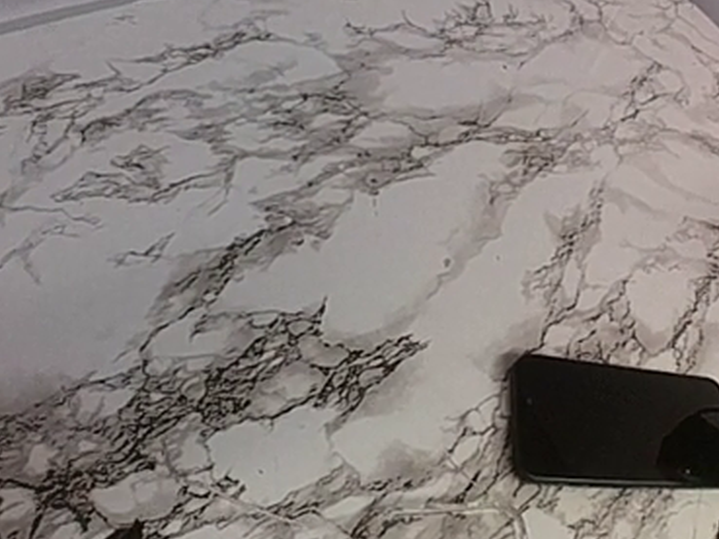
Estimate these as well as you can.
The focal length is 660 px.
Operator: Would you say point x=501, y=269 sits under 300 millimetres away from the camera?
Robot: no
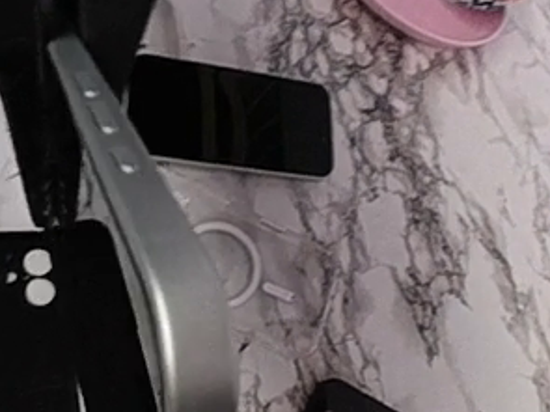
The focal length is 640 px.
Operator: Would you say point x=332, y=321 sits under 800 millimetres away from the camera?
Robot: yes
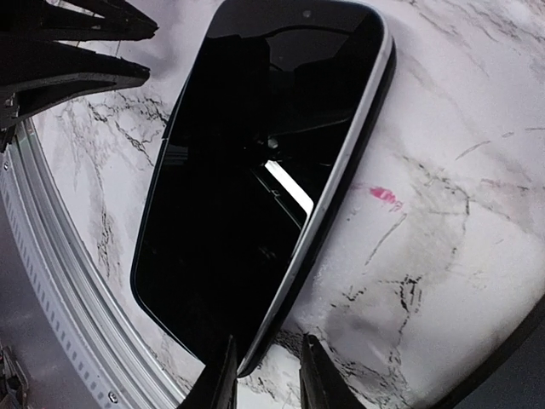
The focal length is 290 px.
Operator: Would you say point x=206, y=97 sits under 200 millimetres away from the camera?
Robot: yes
